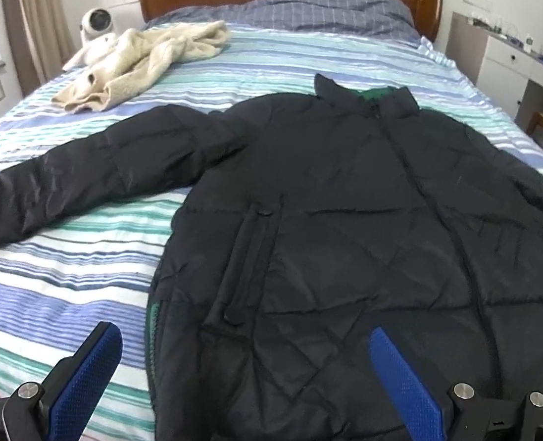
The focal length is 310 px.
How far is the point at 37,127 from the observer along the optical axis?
0.439 meters

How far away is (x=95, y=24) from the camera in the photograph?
1358 mm

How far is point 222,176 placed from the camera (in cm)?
31.3

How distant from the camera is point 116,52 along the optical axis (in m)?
0.590

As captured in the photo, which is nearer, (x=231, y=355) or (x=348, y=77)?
(x=231, y=355)

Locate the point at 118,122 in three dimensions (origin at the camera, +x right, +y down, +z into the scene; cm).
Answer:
(-20.7, -13.9, 36.9)

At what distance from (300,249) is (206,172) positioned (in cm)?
15.0

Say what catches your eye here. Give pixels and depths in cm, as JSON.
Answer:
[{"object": "cream crumpled garment", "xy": [143, 60], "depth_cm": 62.4}, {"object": "black quilted puffer jacket", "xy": [370, 258], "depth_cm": 22.5}]

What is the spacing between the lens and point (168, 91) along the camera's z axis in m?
0.543

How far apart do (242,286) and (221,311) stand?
25 millimetres

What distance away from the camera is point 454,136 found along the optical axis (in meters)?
0.438

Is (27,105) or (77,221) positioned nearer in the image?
(77,221)

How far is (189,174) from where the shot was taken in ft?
1.085

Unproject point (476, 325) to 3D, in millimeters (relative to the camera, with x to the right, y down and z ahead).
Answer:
(150, 72, 175)

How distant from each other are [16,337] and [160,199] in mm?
202

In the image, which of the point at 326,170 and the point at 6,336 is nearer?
the point at 6,336

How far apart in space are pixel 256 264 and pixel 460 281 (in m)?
0.164

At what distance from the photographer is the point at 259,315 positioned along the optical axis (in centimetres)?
18.8
